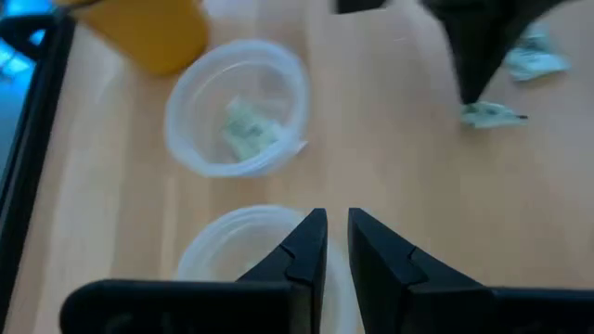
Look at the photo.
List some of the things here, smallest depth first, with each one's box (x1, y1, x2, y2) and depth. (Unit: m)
1. clear plastic container: [177, 206, 358, 334], 0.200 m
2. clear plastic container: [165, 40, 309, 177], 0.265 m
3. yellow cup: [54, 0, 209, 75], 0.273 m
4. black-framed screen: [0, 0, 75, 328], 0.291 m

